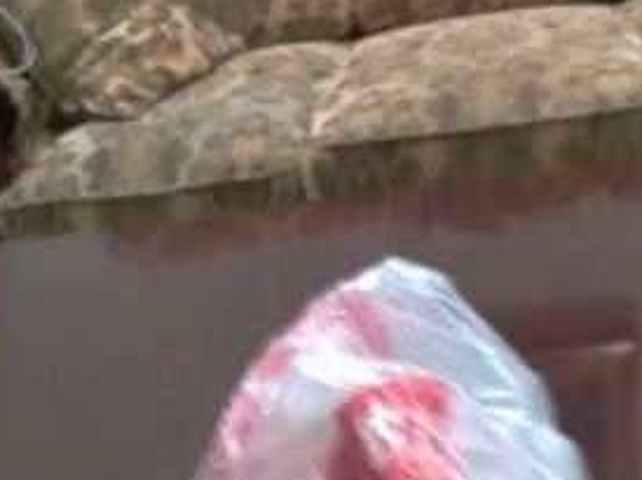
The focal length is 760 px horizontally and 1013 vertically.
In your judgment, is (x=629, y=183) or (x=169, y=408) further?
(x=629, y=183)

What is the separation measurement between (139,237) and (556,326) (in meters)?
0.462

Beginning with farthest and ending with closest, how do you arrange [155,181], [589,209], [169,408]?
1. [155,181]
2. [589,209]
3. [169,408]

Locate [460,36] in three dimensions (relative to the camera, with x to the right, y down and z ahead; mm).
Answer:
(263, -285, 1416)

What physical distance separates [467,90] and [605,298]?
632 millimetres

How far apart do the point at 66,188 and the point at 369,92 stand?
50.7 cm

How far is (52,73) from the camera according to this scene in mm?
1437

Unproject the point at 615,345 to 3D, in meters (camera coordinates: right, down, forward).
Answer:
(0.196, 0.053, 0.489)

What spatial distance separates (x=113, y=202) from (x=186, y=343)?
68.6 cm

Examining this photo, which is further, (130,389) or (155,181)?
(155,181)

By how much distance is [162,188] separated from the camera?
4.047 ft

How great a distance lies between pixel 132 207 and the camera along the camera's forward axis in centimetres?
123.9

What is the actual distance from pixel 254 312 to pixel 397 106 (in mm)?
595

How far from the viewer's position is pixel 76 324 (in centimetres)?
67.3

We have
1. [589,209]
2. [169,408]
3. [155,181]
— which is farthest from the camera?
[155,181]

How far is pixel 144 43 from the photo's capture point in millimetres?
1483

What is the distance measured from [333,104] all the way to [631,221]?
690 millimetres

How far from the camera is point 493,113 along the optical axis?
1.098 meters

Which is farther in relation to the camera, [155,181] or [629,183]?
[155,181]

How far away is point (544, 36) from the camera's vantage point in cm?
131.0

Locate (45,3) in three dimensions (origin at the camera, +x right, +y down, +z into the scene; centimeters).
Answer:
(-49.9, -32.3, 144.8)

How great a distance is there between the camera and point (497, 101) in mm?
1108

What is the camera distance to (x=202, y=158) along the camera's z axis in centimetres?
123.7
